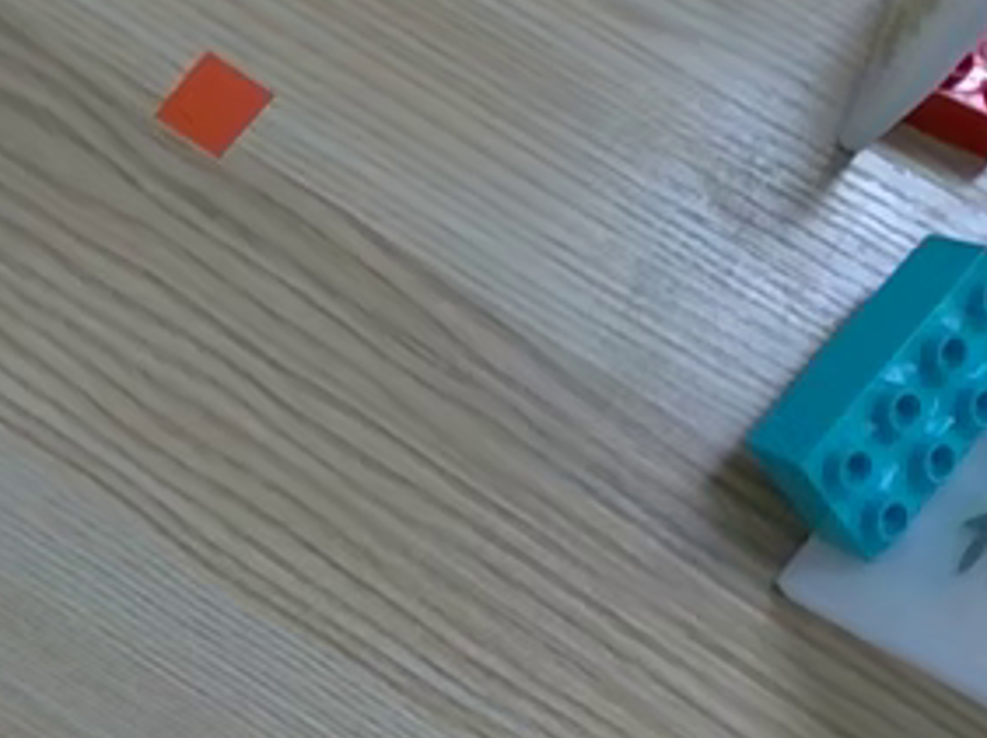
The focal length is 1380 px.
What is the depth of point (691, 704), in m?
0.297
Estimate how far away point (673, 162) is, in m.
0.331
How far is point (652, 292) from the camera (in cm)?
32.1
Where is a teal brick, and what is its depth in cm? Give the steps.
Pixel: (883, 414)
Edge pixels: (834, 336), (969, 448)
Apparent size = √((969 - 834)² + (448 - 336)²) = 175 px
Physical size ≈ 3.7 cm
Depth = focal length × physical size / apparent size = 1380 × 3.7 / 175 = 29.2 cm
